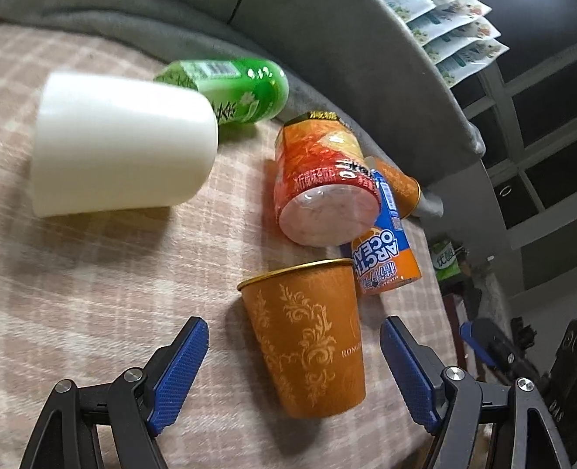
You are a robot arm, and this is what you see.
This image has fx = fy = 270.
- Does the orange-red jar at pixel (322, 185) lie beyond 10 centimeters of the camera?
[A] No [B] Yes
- [B] Yes
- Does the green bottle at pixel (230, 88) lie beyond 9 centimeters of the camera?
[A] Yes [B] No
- [A] Yes
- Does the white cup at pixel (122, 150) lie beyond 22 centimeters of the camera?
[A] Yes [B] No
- [B] No
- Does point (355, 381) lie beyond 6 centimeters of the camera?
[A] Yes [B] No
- [A] Yes
